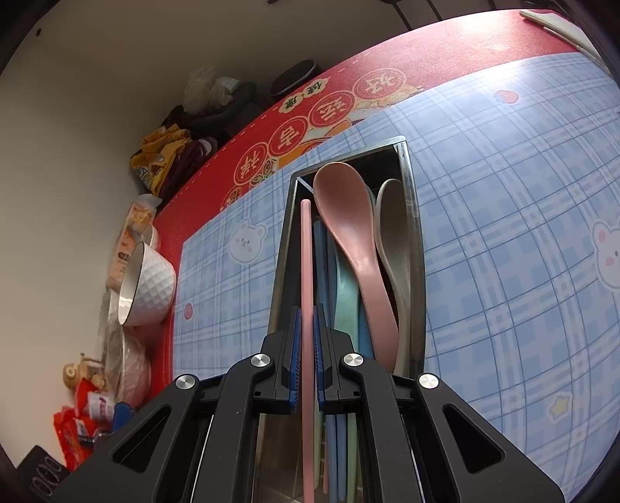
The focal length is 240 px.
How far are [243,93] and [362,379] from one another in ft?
3.224

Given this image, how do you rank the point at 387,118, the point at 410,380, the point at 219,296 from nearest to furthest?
the point at 410,380 < the point at 387,118 < the point at 219,296

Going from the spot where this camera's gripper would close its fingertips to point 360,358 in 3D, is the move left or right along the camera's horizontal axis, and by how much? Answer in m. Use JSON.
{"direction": "right", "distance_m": 0.018}

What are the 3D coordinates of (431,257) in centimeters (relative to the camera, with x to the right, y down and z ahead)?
(8.1, 0.0, 14.0)

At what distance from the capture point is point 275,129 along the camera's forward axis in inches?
13.06

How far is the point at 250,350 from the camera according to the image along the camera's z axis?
0.205 m

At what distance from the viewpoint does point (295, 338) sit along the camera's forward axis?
0.096 m

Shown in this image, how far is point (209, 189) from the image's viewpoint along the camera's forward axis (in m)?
0.399

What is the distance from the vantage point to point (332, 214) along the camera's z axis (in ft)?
0.520

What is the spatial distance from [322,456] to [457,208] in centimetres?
19.8

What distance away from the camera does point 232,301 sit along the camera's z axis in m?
0.244

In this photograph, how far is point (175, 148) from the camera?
0.650 meters

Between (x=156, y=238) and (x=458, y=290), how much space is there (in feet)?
1.744

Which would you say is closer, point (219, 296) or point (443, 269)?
point (443, 269)

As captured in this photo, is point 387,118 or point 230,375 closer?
point 230,375

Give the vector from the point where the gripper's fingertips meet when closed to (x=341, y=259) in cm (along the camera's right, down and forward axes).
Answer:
(2.2, -3.5, 2.5)

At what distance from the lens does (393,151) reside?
14.1 centimetres

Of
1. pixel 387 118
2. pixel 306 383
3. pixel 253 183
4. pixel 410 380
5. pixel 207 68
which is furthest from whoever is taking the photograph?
pixel 207 68

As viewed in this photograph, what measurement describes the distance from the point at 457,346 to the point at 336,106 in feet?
0.961

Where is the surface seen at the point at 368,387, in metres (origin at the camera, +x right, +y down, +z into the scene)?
(0.019, 0.039, 0.063)

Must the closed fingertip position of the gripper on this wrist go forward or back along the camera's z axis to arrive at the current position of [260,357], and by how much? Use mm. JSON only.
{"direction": "back", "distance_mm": 50}

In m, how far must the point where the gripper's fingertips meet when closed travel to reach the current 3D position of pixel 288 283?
0.037

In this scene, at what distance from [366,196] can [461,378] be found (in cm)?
12.9

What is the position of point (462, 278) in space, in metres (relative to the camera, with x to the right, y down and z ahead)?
(0.095, 0.013, 0.123)

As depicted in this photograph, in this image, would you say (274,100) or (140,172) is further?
(274,100)

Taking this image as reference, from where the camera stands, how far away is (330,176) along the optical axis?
0.524 ft

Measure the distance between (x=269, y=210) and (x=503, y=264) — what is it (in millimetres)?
226
